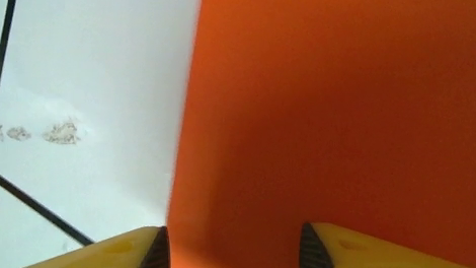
Query: Given the gripper's current pointing direction, how far ahead of the fingertips is the paper at (379, 32), in inches?
Result: 0.6 inches.
Query: Give the two-axis move, ignoring depth, that centers the gripper on the paper at (379, 32).
A. right 1.2 inches, down 1.8 inches
B. right 1.2 inches, up 1.8 inches
C. left 1.2 inches, down 1.8 inches
D. left 1.2 inches, up 1.8 inches
Result: B. right 1.2 inches, up 1.8 inches
